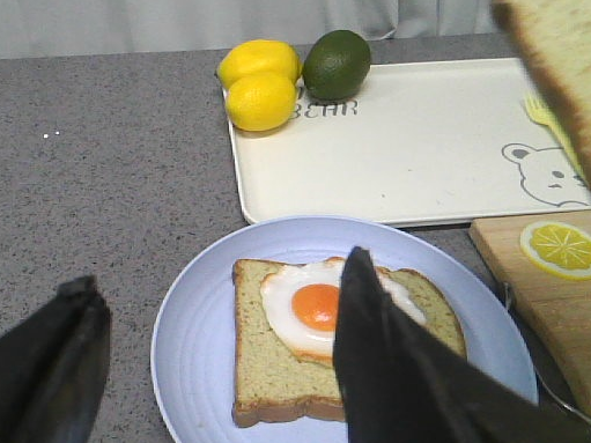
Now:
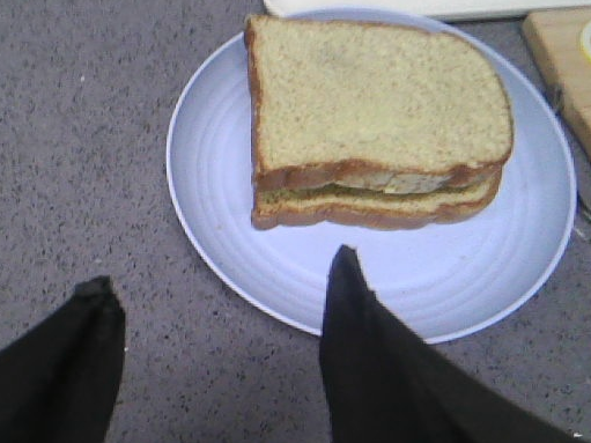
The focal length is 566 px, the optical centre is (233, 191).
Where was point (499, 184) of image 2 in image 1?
hidden
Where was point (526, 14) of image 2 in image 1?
[471, 221]
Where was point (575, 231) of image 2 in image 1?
hidden
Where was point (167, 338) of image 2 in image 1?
out of view
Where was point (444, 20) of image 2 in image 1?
[401, 227]
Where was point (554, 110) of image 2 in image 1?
[506, 305]
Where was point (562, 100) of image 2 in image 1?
[513, 295]
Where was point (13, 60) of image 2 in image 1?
[13, 266]
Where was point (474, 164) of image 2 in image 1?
hidden
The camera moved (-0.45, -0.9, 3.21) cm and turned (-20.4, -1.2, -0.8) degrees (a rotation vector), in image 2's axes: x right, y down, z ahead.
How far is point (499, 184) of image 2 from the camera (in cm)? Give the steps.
Same point in image 1: hidden, so can't triangulate
Depth ≈ 31.9 cm
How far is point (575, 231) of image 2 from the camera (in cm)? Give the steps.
Same point in image 1: hidden, so can't triangulate
Depth ≈ 32.5 cm
